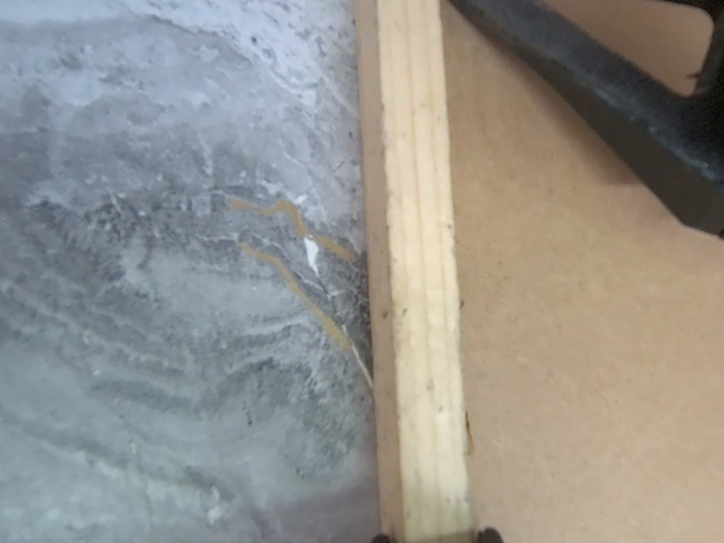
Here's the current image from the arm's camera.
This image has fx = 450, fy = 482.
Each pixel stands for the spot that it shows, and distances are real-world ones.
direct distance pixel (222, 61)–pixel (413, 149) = 49 millimetres
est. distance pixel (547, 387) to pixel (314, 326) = 55 millimetres
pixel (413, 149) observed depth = 89 millimetres
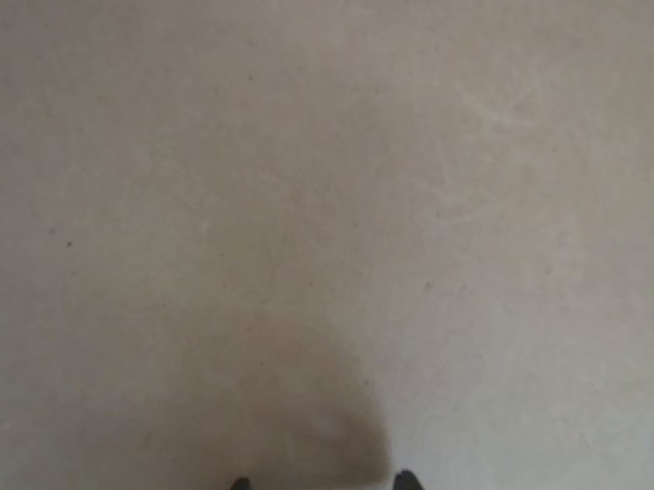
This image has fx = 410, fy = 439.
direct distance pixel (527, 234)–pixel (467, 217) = 16 millimetres
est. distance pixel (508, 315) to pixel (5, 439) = 119 millimetres
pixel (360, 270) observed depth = 94 millimetres
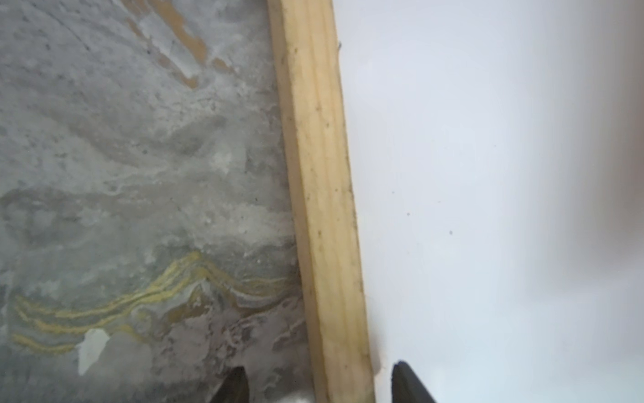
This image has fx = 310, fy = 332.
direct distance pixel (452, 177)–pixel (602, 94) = 78 millimetres
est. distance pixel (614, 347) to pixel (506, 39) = 139 millimetres
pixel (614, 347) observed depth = 142 millimetres
